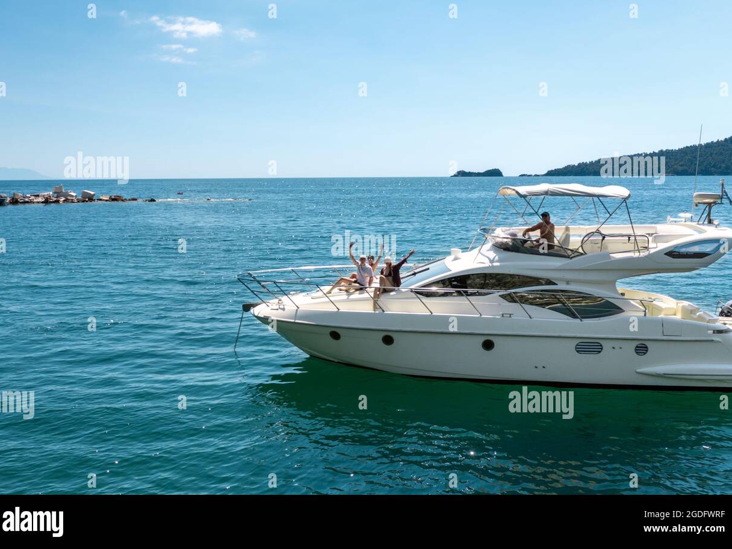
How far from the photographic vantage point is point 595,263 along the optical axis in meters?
12.6

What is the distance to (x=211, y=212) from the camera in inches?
2989

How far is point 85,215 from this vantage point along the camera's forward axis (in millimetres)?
66439

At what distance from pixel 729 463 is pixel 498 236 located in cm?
604

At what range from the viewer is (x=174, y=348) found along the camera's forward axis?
1656 centimetres

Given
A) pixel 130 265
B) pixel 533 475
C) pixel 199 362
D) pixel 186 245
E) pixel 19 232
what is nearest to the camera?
pixel 533 475

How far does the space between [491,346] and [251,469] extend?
212 inches

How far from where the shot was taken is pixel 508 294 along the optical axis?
42.0 ft

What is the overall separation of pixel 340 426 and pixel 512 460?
130 inches

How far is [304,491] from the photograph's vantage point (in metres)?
9.53

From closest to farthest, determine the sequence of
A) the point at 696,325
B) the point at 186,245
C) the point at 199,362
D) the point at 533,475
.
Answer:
the point at 533,475
the point at 696,325
the point at 199,362
the point at 186,245

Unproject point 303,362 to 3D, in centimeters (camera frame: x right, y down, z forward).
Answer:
(-157, 218, 1503)

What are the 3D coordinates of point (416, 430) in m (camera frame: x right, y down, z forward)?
(0.96, 2.96, 11.52)

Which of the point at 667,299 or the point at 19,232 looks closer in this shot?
the point at 667,299

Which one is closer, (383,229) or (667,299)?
(667,299)

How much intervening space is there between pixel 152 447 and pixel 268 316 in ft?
12.3

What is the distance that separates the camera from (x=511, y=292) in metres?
12.7

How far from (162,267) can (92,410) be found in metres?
18.5

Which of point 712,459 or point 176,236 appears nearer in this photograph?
point 712,459

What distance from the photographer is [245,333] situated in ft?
58.4

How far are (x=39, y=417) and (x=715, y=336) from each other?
44.9 ft

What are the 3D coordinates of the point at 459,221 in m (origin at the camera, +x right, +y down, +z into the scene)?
(8.77, -4.94, 56.69)

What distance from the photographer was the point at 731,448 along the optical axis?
35.6ft
